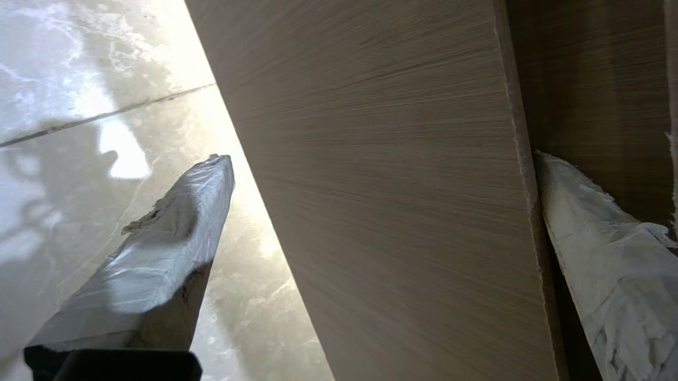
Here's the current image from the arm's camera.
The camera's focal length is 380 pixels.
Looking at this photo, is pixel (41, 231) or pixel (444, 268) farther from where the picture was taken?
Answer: Pixel (41, 231) lies farther out.
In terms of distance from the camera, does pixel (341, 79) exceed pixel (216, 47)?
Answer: No
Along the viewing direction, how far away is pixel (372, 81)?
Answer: Depth: 14 cm.
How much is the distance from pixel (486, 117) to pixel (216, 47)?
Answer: Approximately 19 cm.
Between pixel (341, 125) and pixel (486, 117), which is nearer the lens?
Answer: Pixel (486, 117) is closer.
